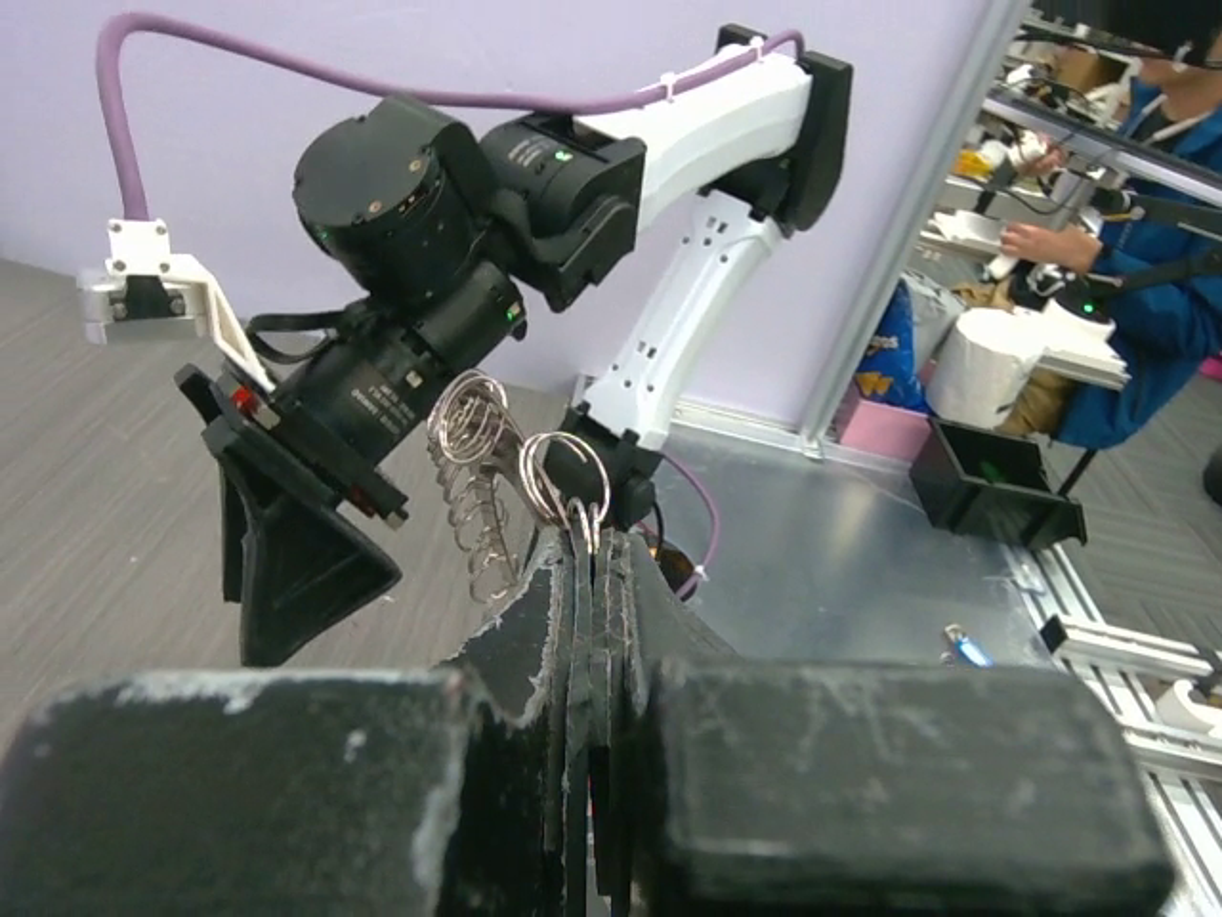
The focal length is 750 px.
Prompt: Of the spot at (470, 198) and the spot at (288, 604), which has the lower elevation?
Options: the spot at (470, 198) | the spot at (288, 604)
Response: the spot at (288, 604)

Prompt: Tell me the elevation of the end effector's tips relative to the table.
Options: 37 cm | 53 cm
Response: 37 cm

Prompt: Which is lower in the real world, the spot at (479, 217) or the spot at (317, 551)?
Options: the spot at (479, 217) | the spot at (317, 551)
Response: the spot at (317, 551)

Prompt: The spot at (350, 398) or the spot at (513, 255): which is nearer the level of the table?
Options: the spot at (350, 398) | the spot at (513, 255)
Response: the spot at (350, 398)

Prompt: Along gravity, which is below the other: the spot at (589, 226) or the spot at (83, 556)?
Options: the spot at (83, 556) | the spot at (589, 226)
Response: the spot at (83, 556)

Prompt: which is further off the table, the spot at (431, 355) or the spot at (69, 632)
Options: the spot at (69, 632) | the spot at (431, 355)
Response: the spot at (431, 355)

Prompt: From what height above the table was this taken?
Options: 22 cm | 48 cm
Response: 48 cm

